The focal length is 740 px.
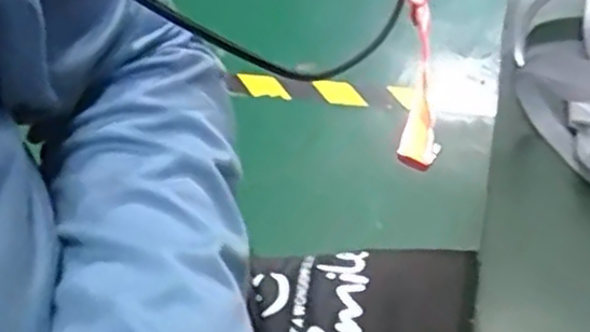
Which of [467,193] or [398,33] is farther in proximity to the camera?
[398,33]

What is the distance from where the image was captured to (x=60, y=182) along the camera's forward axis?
34.2 cm

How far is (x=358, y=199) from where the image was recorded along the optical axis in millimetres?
1396

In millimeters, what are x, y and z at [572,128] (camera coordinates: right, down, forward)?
(116, -15, 302)

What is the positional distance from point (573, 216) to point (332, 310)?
0.667 ft

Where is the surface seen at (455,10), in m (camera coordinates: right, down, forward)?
(0.380, -0.369, 1.712)

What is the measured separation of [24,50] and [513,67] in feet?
0.653

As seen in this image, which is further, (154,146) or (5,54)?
(154,146)

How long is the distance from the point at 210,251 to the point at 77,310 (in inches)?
2.15

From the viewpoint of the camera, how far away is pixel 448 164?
133.5 centimetres

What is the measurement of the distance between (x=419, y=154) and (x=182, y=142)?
0.567 meters

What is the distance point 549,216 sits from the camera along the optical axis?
11.35 inches

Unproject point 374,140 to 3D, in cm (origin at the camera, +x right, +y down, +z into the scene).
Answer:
(15.2, -4.8, 139.7)

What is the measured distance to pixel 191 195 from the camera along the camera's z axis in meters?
0.334

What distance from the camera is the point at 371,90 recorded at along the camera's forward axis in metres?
1.494

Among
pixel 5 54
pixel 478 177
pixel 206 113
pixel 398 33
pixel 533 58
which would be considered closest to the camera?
pixel 5 54

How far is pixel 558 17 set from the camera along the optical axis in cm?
34.2

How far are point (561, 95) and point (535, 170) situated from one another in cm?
3.6

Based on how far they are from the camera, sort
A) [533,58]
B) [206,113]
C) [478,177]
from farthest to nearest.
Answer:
[478,177] → [206,113] → [533,58]

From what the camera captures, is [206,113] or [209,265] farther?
[206,113]

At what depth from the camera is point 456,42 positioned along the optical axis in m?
1.649

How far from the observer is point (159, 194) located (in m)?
0.321

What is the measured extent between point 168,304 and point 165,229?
38 millimetres
